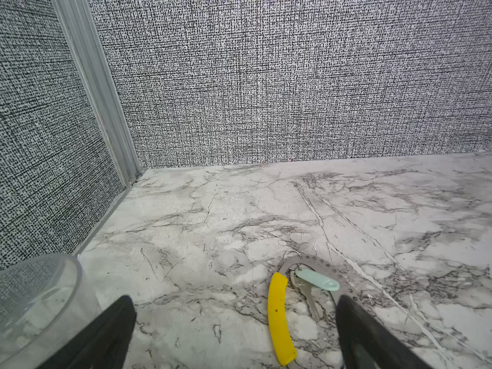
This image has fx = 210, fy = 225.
<question>Is the pale mint-green key seen at (320, 281) leftward or rightward of the gripper?</question>
<answer>right</answer>
<question>Work out how far the pale mint-green key seen at (320, 281) is from the camera's viewpoint. Report lengths in centimeters.</question>
<answer>22.7 cm</answer>
